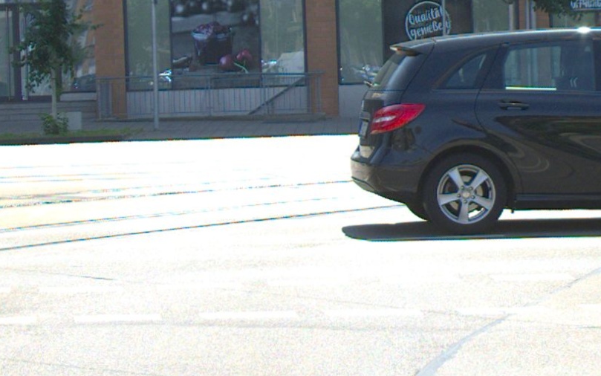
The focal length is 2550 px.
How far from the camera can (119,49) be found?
64301 mm

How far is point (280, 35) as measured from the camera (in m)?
64.2

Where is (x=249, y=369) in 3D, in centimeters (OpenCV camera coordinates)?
(-24, 85, 1200)

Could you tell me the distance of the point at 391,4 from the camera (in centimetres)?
6405

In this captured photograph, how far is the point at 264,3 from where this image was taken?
6415cm

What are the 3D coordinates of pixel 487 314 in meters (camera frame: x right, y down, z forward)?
(1.04, 0.70, 14.08)

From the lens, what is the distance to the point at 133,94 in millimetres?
64103

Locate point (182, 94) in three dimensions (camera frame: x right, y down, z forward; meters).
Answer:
(-2.64, -2.09, 56.96)

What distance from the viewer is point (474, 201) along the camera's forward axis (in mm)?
19163

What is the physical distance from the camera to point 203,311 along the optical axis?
14.5 meters

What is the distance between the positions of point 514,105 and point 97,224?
4615mm

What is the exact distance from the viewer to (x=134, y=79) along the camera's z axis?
64.3 meters

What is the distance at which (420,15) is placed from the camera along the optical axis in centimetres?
6401

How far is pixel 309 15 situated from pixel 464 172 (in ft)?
148
